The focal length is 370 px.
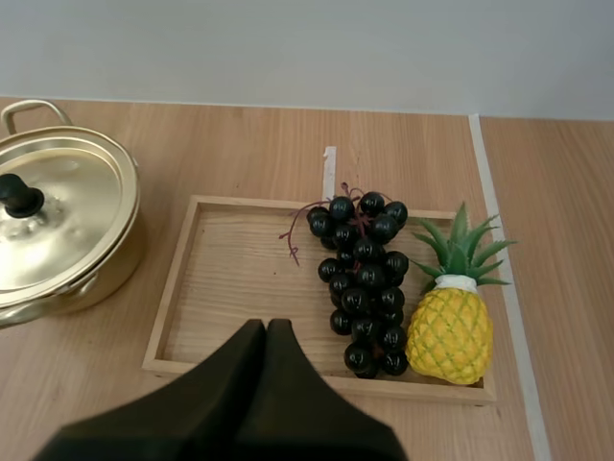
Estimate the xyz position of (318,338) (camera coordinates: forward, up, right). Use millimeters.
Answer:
(302, -85, 7)

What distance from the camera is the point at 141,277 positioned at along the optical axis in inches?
13.39

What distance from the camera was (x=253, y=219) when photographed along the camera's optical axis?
35.8cm

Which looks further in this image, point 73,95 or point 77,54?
point 73,95

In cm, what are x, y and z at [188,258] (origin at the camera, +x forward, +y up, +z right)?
(33.6, -2.2, -10.9)

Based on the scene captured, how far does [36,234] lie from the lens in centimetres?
27.7

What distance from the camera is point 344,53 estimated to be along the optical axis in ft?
1.234

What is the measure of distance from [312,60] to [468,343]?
0.309 m

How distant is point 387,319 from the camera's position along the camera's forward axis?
10.77 inches

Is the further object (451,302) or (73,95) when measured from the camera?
(73,95)

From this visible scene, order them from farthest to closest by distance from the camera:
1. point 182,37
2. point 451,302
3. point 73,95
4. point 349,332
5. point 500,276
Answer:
point 73,95 > point 182,37 > point 500,276 > point 349,332 > point 451,302

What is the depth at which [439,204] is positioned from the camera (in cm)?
37.4

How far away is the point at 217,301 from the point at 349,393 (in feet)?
0.433

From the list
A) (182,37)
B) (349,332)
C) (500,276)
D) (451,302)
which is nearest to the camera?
(451,302)

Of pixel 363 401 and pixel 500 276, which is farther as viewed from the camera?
pixel 500 276

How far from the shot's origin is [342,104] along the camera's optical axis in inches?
17.16

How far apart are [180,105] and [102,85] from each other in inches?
3.63

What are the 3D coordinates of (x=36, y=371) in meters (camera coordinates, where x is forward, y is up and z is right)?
(0.301, -0.112, -0.223)

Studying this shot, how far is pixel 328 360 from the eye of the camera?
0.964 feet

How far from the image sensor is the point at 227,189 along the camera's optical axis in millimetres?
387

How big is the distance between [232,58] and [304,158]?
130 millimetres

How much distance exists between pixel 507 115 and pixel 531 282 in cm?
21.0

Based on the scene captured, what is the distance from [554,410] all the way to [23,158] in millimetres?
482
